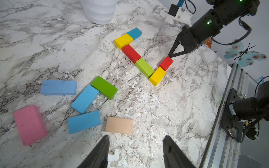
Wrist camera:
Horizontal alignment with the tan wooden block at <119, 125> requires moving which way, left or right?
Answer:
The tan wooden block at <119, 125>? left.
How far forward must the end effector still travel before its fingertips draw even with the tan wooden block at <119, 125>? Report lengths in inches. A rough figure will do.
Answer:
Approximately 3 inches.
